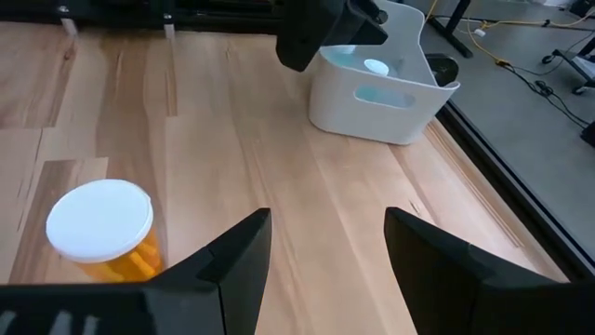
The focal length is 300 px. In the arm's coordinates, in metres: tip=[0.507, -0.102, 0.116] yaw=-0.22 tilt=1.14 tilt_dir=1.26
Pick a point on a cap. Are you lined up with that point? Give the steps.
Cap: pixel (99, 218)
Spot straight below the gripper: (286, 324)
Error right in the image ≈ -0.105 m
Error up in the image ≈ 0.024 m
Image right, in the arm's axes = (cos(yaw), sin(yaw)) = (cos(-0.22), sin(-0.22)) = (0.976, -0.218)
Image up, in the arm's axes = (-sin(yaw), cos(yaw)) = (0.218, 0.976)
Move = error right · image right + error up · image up = -0.105 · (0.976, -0.218) + 0.024 · (0.218, 0.976) = (-0.097, 0.046) m
Target = tip + move = (0.507, -0.102) + (-0.097, 0.046) = (0.410, -0.056) m
Distance to move = √((-0.097)² + 0.046²) = 0.107 m
Lined up (within 0.02 m)? 0.107 ≥ 0.02, so no
